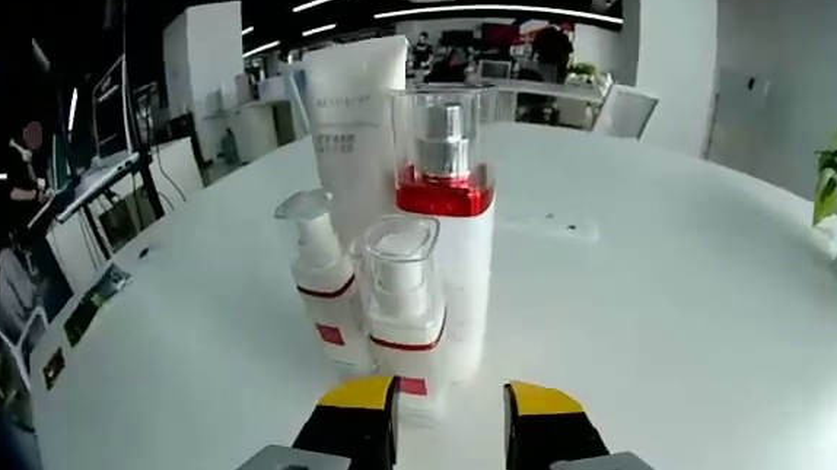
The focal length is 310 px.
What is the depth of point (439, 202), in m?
0.113
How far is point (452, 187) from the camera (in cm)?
11.3
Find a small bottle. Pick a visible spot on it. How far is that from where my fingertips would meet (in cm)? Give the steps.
Where the fingertips would meet: pixel (474, 366), depth ≈ 12.8 cm
Small bottle: pixel (404, 301), depth ≈ 10.4 cm
Forward = object depth − fingertip depth = 10.4 − 12.8 = -2.4 cm
Right of the fingertips ≈ -2.6 cm
Down from the fingertips ≈ -3.4 cm
Distance = √(forward² + right² + down²) = √((-2.4)² + (-2.6)² + (-3.4)²) = 4.9 cm
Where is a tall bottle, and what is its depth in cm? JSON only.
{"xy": [444, 165], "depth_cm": 11.3}
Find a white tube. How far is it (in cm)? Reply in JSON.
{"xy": [352, 78], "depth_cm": 11.3}
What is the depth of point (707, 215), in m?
0.367
